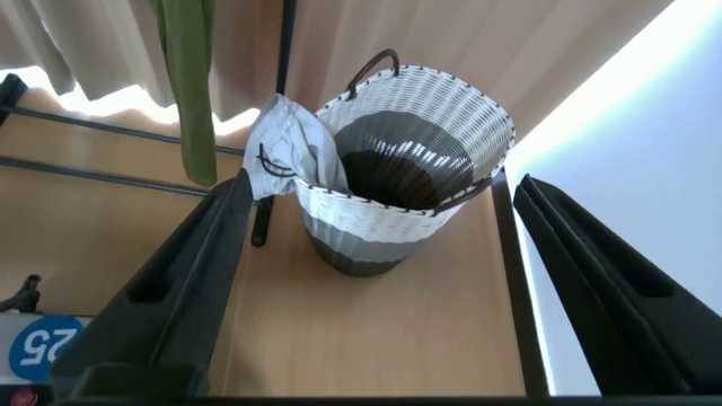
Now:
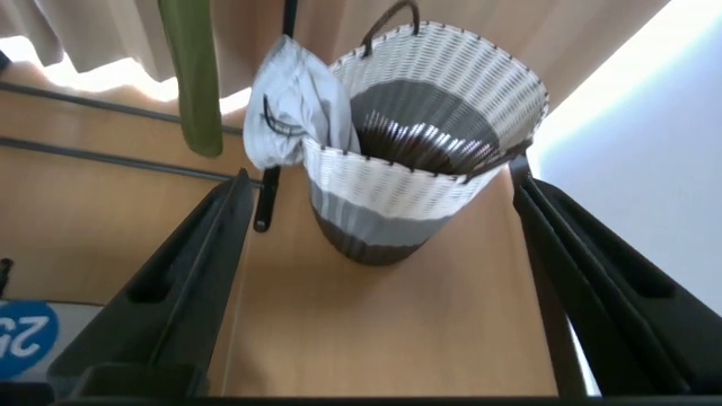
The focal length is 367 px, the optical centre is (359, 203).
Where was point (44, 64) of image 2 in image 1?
[58, 93]
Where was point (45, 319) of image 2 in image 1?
[74, 331]
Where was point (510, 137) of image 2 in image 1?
[482, 164]
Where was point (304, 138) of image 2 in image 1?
[294, 178]
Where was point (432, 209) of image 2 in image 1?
[408, 235]
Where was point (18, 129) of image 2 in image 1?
[36, 153]
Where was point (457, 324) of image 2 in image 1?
[435, 329]
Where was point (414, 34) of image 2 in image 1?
[395, 76]
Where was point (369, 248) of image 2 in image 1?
[355, 263]
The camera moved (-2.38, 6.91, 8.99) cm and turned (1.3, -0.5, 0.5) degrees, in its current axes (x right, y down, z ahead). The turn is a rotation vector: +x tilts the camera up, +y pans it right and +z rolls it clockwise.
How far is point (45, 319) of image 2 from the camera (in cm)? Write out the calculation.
In image 1: (74, 331)
Lens distortion: small
Corrected for the turn = (74, 331) rotated by (-1.3, 0.5, -0.5) degrees = (78, 342)
Parallax in x = 78 - 45 = 33 px
Pixels from centre = 78 - 359 = -281 px
Depth = (focal length * move right - pixels from centre * move ahead) / parallax = (367 * (-2.38) - (-281) * 8.99) / 33 = (-873.46 - (-2526.19)) / 33 = 1652.73 / 33 = 50.1 cm
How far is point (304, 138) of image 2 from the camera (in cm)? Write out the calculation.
In image 1: (294, 178)
Lens distortion: small
Corrected for the turn = (294, 178) rotated by (-1.3, 0.5, -0.5) degrees = (297, 187)
Parallax in y = 187 - 138 = 49 px
Pixels from centre = 187 - 203 = -16 px
Depth = (focal length * move down - pixels from centre * move ahead) / parallax = (367 * 6.91 - (-16) * 8.99) / 49 = (2535.97 - (-143.84)) / 49 = 2679.81 / 49 = 54.7 cm
